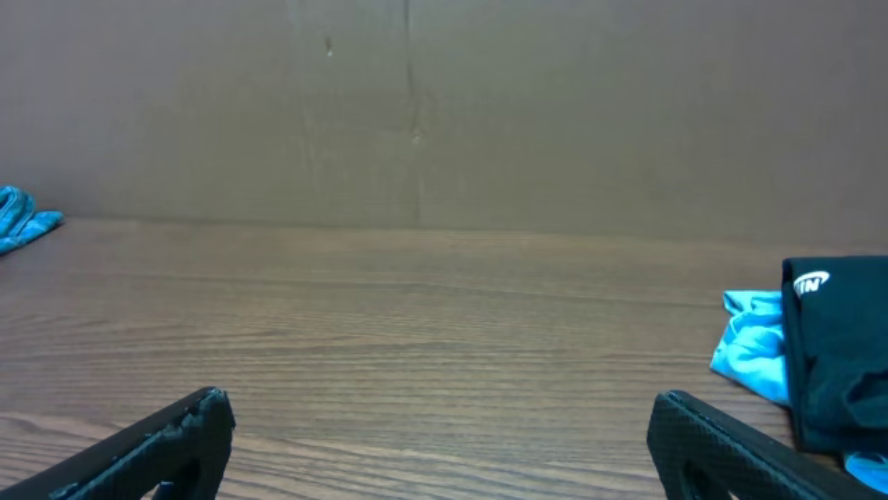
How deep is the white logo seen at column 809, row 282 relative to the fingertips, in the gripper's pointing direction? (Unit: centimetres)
23.9 centimetres

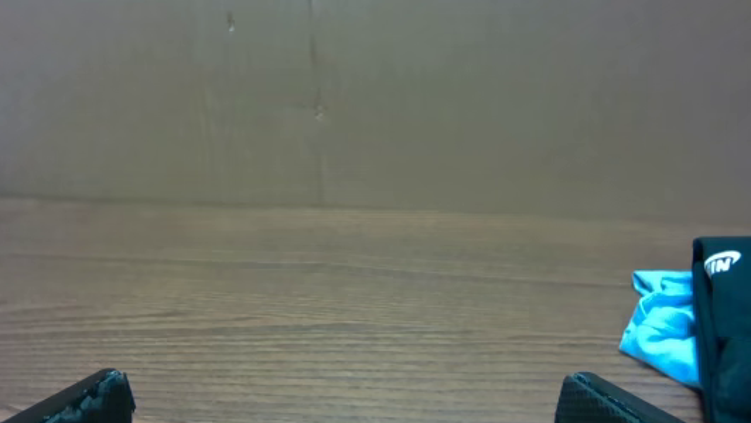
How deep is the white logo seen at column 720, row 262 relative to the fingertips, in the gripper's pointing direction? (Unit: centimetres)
23.9 centimetres

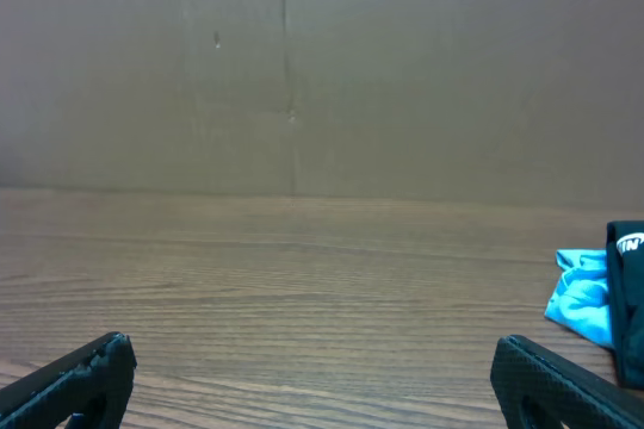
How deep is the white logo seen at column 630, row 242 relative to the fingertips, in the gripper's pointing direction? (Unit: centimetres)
23.9 centimetres

